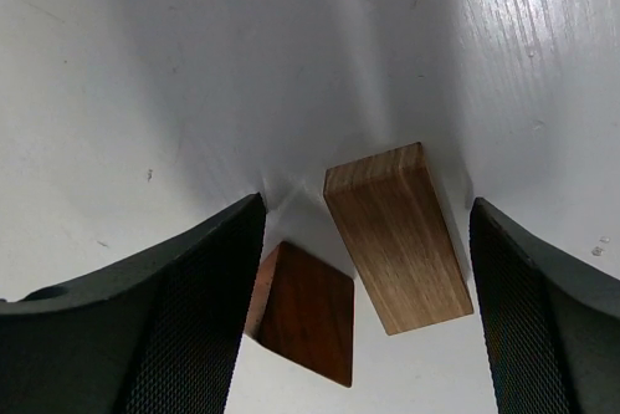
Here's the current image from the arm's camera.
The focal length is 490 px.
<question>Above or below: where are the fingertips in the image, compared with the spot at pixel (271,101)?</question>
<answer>Below.</answer>
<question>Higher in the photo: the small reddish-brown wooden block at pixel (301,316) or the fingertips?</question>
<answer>The fingertips.</answer>
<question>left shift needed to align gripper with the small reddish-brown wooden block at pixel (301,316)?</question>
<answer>Yes.</answer>
